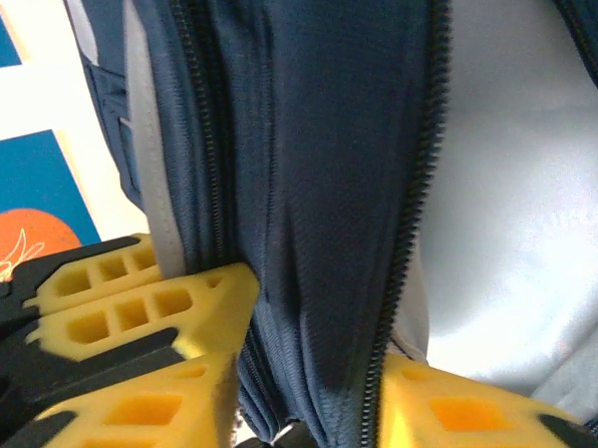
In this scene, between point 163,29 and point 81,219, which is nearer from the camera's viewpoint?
point 163,29

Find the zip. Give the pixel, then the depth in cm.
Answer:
(405, 241), 7.7 cm

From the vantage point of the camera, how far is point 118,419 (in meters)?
0.066

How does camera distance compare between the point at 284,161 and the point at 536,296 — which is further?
the point at 536,296

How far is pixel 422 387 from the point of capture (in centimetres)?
7.2

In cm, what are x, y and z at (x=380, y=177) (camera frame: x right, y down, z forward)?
(1.5, -0.9, 7.3)

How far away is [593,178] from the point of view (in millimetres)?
163

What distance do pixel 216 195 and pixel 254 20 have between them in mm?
49

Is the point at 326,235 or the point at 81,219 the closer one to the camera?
the point at 326,235

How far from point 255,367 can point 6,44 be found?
0.738m

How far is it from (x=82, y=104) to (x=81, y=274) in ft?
2.156

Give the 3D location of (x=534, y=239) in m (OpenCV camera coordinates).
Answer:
(0.109, 0.007, 0.181)

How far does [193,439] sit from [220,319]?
0.181 feet

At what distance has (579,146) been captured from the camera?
16.4 centimetres

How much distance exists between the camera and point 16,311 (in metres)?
0.112

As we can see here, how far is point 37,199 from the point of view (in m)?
0.626

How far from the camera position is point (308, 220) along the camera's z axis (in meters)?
0.083

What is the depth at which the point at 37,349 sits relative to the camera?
4.06 inches
